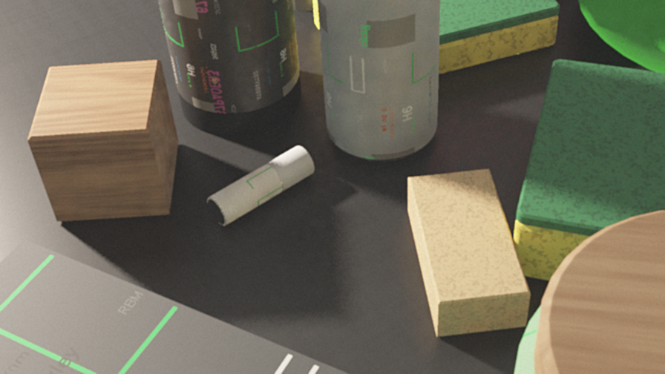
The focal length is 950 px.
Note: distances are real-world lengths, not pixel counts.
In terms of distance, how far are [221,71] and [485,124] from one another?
12.9cm

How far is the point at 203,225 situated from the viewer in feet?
1.384

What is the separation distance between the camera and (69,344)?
36.5 centimetres

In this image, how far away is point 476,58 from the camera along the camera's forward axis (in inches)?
19.29

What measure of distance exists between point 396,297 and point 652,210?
0.105m

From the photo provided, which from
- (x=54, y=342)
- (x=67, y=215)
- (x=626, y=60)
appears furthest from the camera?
(x=626, y=60)

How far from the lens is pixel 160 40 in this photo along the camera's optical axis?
0.528 meters

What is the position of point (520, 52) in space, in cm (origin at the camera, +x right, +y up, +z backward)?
(9.8, 7.0, -49.8)

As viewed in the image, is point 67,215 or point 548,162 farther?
point 67,215

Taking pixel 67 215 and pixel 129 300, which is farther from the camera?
pixel 67 215

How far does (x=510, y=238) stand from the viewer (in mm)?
378

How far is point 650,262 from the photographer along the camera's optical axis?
0.211 metres

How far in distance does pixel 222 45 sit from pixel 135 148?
6.4cm

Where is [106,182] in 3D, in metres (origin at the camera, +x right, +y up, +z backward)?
(-0.098, 0.002, -0.412)

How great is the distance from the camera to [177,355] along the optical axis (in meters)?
0.358

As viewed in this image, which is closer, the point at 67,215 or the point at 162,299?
the point at 162,299

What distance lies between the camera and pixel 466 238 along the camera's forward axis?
37.9cm

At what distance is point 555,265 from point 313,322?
99 millimetres

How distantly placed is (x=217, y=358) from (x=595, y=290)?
0.185 metres

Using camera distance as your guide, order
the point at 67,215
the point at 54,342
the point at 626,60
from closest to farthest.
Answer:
the point at 54,342, the point at 67,215, the point at 626,60

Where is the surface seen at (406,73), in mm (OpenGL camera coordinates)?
(32, 49, -408)

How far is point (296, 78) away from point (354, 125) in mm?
54

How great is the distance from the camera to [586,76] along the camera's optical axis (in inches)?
16.74
